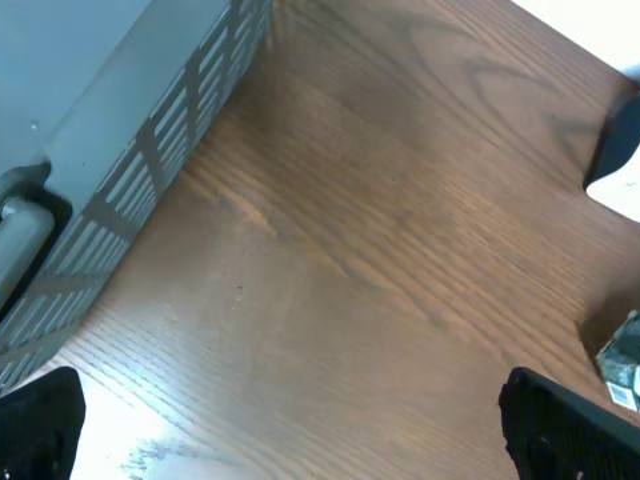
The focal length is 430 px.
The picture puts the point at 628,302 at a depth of 46.3 cm.
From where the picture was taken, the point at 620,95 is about 49.7 cm away.
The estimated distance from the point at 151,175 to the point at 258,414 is 23.1 cm.
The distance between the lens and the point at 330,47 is 42.4 cm.
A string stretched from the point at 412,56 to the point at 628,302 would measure 33.4 cm.
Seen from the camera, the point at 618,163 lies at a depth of 43.0 cm.
